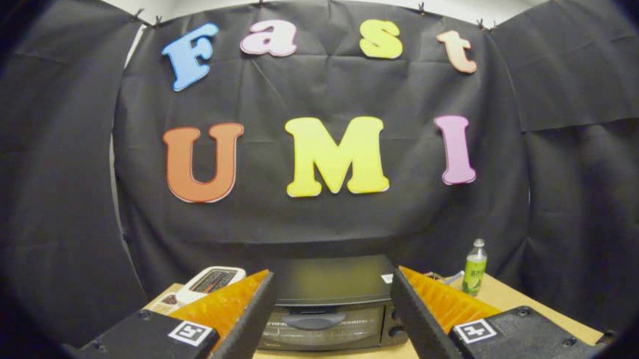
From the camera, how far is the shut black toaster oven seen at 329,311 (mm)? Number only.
345
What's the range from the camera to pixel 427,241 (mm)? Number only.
786
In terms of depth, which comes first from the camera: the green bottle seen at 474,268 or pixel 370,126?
green bottle seen at 474,268
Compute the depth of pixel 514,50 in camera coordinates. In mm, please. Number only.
787
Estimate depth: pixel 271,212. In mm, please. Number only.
770
